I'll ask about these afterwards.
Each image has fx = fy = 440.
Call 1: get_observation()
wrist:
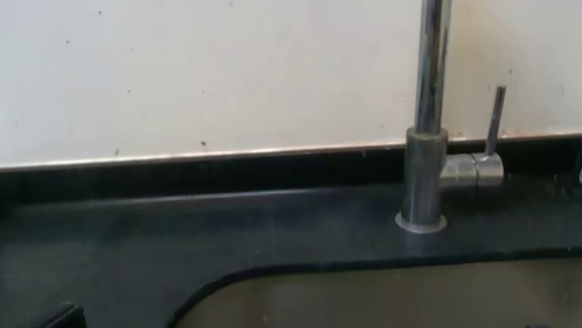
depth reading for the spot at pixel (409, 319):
39.4 cm
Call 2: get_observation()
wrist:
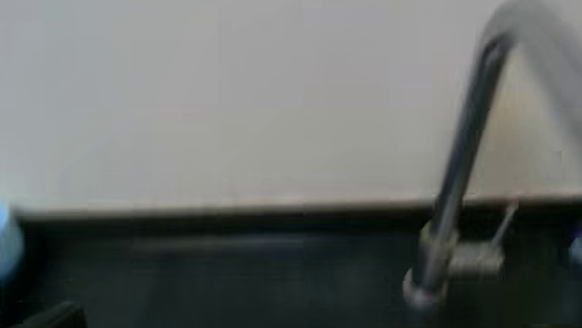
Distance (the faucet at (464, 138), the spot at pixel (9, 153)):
49.2 cm
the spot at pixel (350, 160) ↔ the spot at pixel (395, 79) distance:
11.2 cm
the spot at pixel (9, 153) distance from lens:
51.5 cm
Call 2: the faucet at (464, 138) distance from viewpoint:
36.1 cm
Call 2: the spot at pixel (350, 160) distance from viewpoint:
51.9 cm
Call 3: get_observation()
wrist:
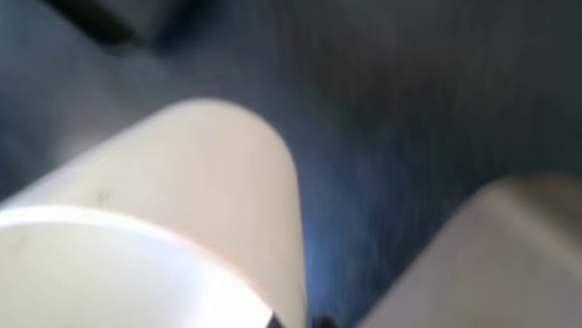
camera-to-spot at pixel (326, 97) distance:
30.8 cm
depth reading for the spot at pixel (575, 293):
30.6 cm
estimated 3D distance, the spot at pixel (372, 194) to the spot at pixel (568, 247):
14.3 cm
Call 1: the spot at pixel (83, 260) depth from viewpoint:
40.6 cm
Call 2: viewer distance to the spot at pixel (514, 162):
52.5 cm
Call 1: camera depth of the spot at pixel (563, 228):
40.4 cm
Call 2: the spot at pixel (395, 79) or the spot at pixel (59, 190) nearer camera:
The spot at pixel (395, 79)
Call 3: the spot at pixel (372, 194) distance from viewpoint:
31.1 cm
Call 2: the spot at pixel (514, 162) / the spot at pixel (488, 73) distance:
23.9 cm
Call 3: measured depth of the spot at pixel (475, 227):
30.8 cm
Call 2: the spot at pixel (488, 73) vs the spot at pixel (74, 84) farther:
The spot at pixel (74, 84)
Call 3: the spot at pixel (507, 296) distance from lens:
31.0 cm
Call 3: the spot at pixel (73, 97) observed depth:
32.1 cm
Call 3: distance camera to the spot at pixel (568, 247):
30.3 cm
